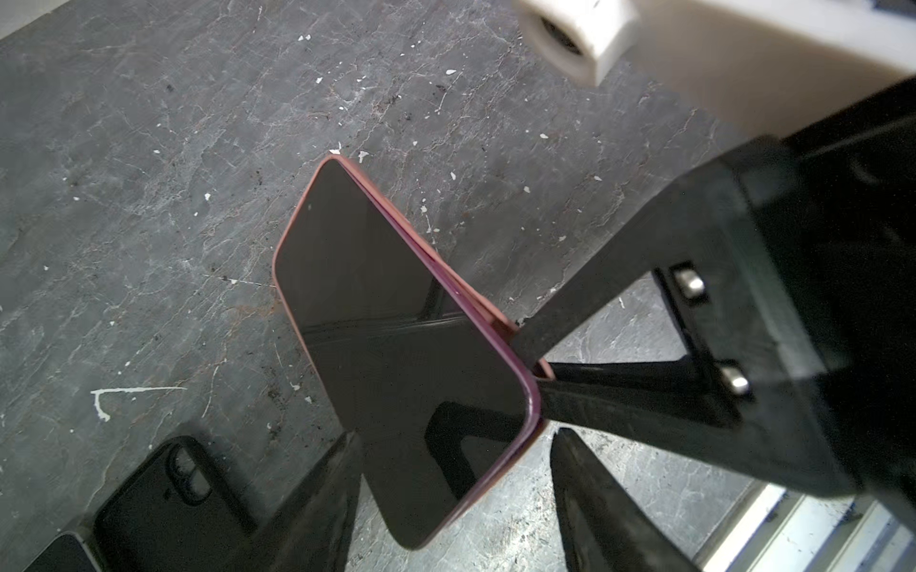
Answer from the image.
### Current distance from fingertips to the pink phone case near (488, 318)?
~4.0 cm

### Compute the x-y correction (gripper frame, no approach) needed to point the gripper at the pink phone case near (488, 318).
right 1.1 cm; up 2.5 cm

